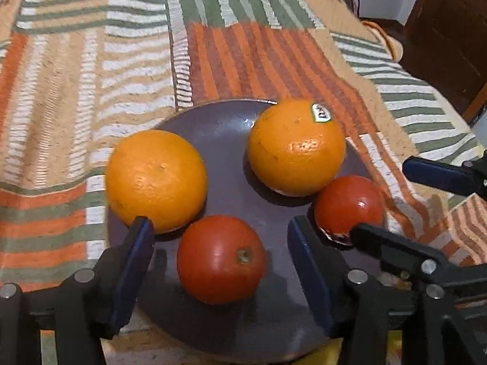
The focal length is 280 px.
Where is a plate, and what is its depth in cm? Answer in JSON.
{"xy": [268, 327], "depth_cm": 14.2}
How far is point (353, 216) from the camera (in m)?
0.150
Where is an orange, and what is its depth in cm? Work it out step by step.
Position in the image: (154, 171)
Opposite edges: (106, 167), (206, 194)
Span in the image = √((206 − 106)² + (194 − 167)²) = 104 px
Actual span ≈ 6.1 cm
Distance from the camera = focal length × actual span / span in the image = 280 × 6.1 / 104 = 16.4 cm
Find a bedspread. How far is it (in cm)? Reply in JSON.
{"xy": [116, 38], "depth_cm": 28.4}
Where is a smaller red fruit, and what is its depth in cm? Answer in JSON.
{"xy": [220, 255], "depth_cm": 12.4}
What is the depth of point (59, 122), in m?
0.229
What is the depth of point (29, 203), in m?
0.182
